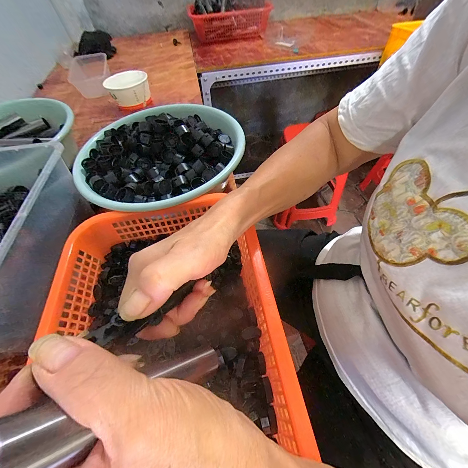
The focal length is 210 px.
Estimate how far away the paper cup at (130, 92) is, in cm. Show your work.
Edges: (103, 85), (149, 85)
True span ≈ 15.1 cm
Span in pixels = 149 − 103 = 46 px
Distance = focal length × true span ÷ span in pixels = 210 × 15.1 ÷ 46 = 68.9 cm
